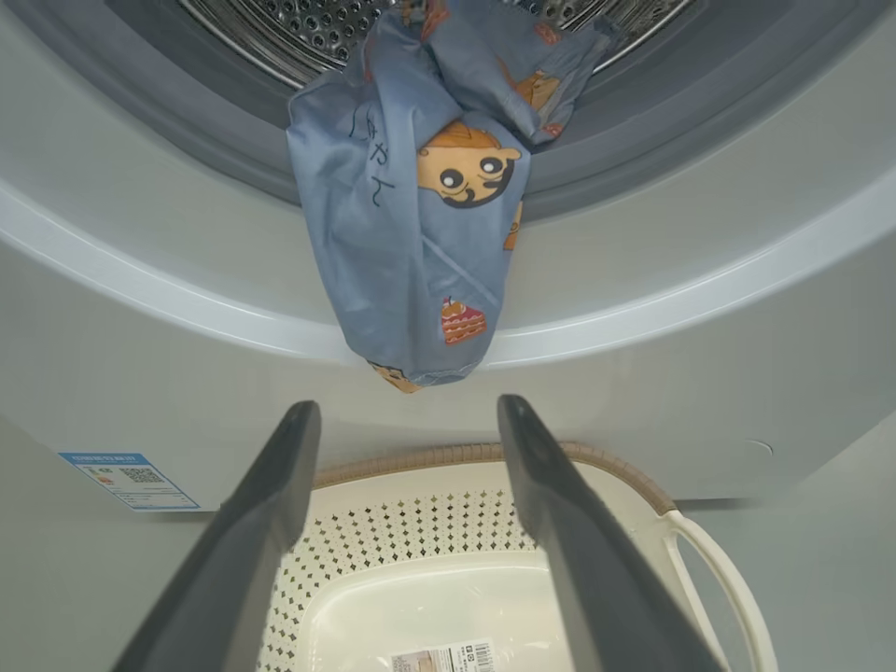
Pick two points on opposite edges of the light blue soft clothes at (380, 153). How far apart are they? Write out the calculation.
Physical span ~ 10.0 cm
Endpoints: (289, 116), (520, 211)
Span in the image = sqrt((520 - 289)**2 + (211 - 116)**2) = 250 px
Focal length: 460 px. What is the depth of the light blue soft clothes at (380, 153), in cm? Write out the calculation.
Depth = focal length * physical span / span in the image = 460 * 10.0 / 250 = 18.4 cm
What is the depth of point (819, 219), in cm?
18.8
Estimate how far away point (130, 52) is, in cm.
16.4
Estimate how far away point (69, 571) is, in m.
0.372
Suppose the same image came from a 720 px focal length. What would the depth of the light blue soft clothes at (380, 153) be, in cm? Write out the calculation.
Depth = focal length * physical span / span in the image = 720 * 10.0 / 250 = 28.8 cm
